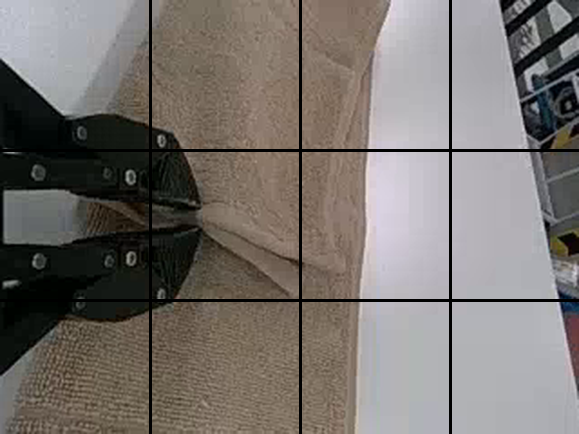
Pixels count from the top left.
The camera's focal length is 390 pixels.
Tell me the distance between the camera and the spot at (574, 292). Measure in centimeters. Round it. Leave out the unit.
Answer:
171
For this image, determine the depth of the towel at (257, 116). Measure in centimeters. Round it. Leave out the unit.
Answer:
26
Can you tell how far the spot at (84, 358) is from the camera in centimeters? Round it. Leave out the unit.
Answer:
18
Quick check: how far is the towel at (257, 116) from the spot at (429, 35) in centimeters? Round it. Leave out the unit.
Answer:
33
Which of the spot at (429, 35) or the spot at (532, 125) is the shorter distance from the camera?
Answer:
spot at (429, 35)
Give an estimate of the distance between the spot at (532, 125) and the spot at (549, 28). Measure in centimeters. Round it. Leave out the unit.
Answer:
149
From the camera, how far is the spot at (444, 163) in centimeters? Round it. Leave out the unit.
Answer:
38
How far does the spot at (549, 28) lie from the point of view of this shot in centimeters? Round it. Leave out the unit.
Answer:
316
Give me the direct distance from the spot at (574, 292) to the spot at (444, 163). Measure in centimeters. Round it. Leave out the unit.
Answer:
182
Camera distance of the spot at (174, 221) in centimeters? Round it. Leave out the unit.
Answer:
21
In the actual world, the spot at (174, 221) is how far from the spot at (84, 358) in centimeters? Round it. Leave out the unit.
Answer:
7
